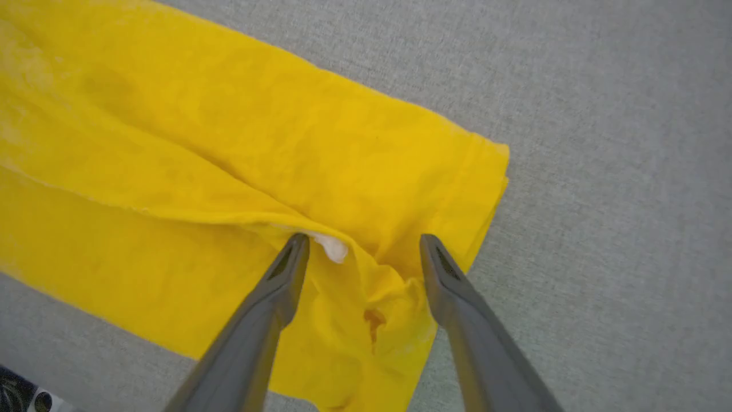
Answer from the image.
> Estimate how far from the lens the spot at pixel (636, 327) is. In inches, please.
4.9 inches
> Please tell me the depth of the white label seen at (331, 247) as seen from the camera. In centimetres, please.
10.4 centimetres
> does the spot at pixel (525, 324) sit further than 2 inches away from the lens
yep
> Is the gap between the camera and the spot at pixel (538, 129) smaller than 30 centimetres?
yep
